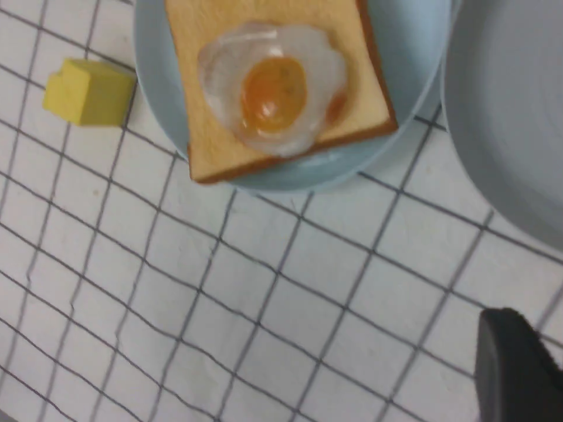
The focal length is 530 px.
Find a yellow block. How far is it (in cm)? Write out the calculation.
Pixel: (90, 88)
Endpoints: (80, 125), (96, 61)
Span in the image = √((96 - 80)² + (125 - 61)²) = 66 px
Real span ≈ 4.2 cm
Depth = focal length × real span / span in the image = 530 × 4.2 / 66 = 33.7 cm
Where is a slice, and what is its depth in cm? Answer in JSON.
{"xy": [202, 18], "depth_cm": 29.3}
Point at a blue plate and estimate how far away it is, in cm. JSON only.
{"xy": [410, 21], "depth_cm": 26.4}
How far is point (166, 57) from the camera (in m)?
0.33
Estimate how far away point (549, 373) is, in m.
0.09
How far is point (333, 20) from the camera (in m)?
0.26
